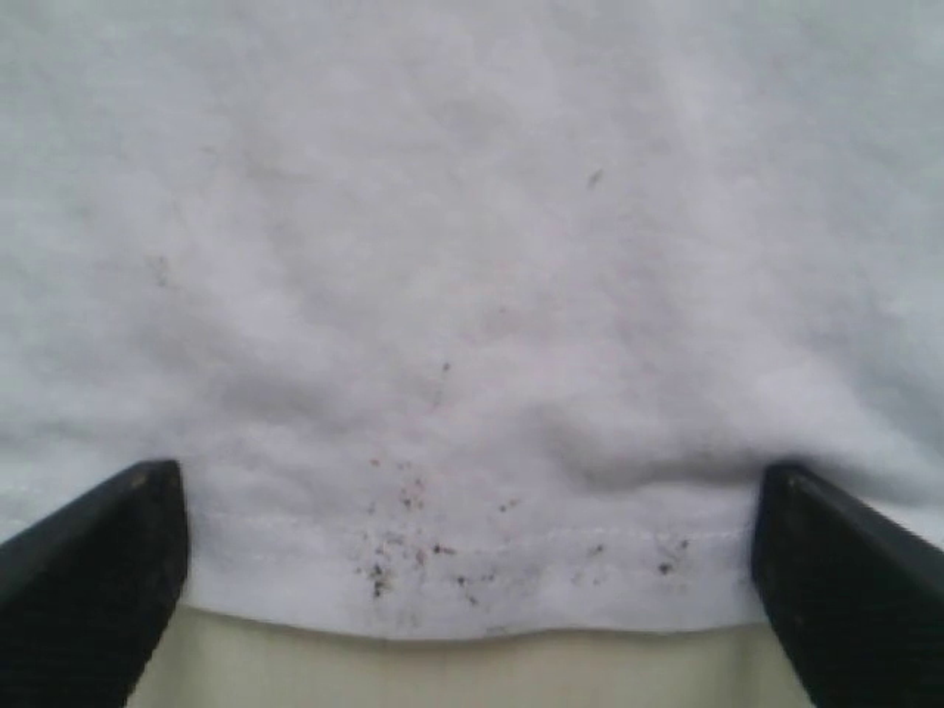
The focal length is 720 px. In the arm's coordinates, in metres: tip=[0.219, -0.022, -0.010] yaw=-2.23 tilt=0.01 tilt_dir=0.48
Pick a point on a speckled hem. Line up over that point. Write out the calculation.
Speckled hem: pixel (472, 567)
Spot straight below the gripper: (479, 514)
Offset right in the picture ≈ -0.001 m
Offset up in the picture ≈ -0.008 m
Picture right, in the arm's axes = (cos(yaw), sin(yaw)) = (cos(-2.23), sin(-2.23)) = (-0.612, -0.790)
Picture up, in the arm's axes = (-sin(yaw), cos(yaw)) = (0.790, -0.612)
Move = offset right · picture right + offset up · picture up = -0.001 · (-0.612, -0.790) + (-0.008) · (0.790, -0.612) = (-0.006, 0.006) m
Goal = tip + move = (0.219, -0.022) + (-0.006, 0.006) = (0.213, -0.016) m
Length of the move = √((-0.006)² + 0.006²) = 0.008 m
Lined up before the move (within 0.02 m)? 0.008 < 0.02, so yes
